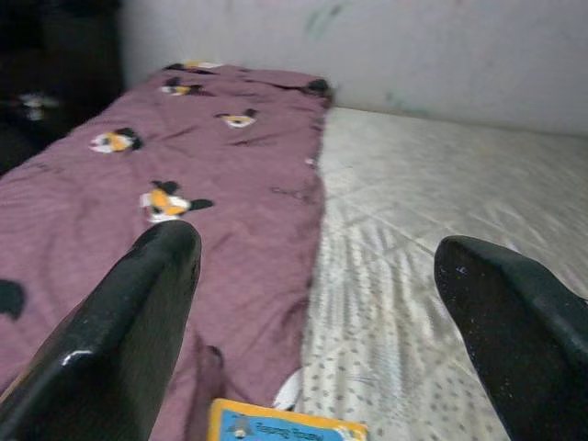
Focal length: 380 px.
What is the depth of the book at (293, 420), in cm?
37.4
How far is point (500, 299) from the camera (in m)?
0.07
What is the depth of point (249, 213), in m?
0.65
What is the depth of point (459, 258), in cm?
9.0
